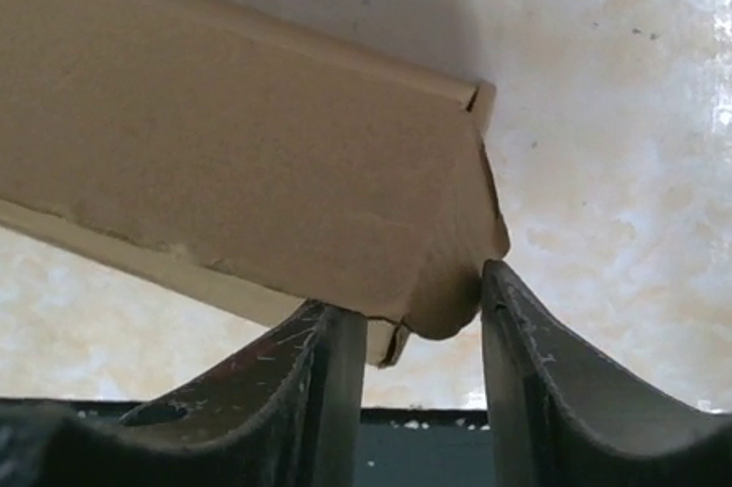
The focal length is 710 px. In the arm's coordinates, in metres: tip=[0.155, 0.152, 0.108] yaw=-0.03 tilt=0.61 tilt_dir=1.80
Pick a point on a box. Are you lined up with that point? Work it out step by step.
Box: at (200, 142)
Going straight down, the gripper lands at: (424, 273)
Gap right in the image ≈ -0.044 m
Gap up in the image ≈ 0.028 m
Image right, in the arm's axes = (cos(yaw), sin(yaw)) = (cos(-0.03), sin(-0.03)) = (1.000, -0.030)
Image up, in the arm's axes = (-sin(yaw), cos(yaw)) = (0.030, 1.000)
Move = gap right · image right + gap up · image up = -0.044 · (1.000, -0.030) + 0.028 · (0.030, 1.000) = (-0.043, 0.029) m
Target = tip + move = (0.155, 0.152) + (-0.043, 0.029) = (0.112, 0.181) m
Length of the move = √((-0.043)² + 0.029²) = 0.052 m
Lined up (within 0.02 m)? 0.052 ≥ 0.02, so no
